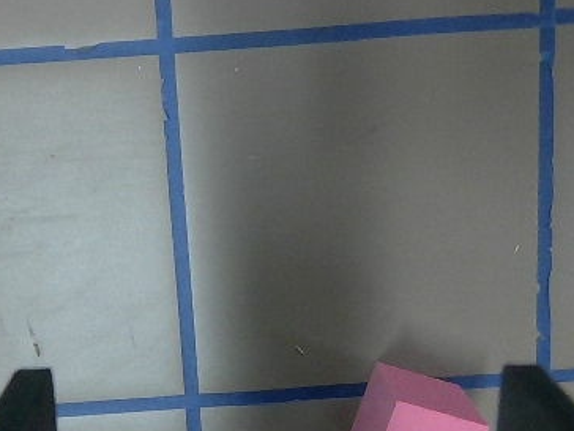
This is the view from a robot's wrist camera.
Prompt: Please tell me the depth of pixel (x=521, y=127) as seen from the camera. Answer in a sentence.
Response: I'd estimate 19.1 inches.

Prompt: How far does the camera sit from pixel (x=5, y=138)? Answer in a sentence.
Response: It's roughly 18.0 inches from the lens.

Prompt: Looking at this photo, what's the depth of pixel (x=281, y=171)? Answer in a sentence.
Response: I'd say 18.7 inches.

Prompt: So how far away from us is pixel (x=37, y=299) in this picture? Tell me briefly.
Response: Looks like 18.8 inches.

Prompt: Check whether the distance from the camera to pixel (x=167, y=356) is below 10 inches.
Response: no

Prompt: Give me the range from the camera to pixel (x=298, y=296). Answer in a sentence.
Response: Its depth is about 19.4 inches.

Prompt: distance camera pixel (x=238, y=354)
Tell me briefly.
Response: 19.5 inches.

